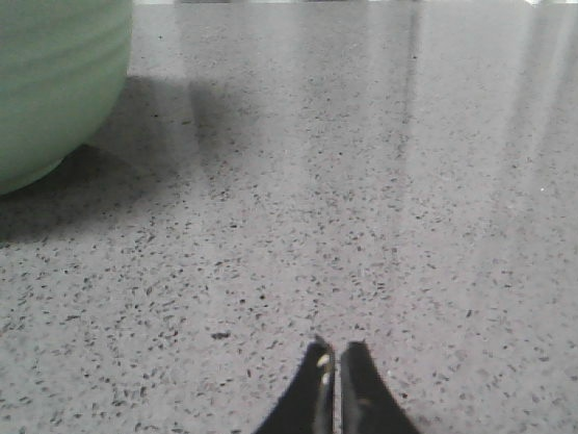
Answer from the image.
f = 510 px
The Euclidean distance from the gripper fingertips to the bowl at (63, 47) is 0.169 meters.
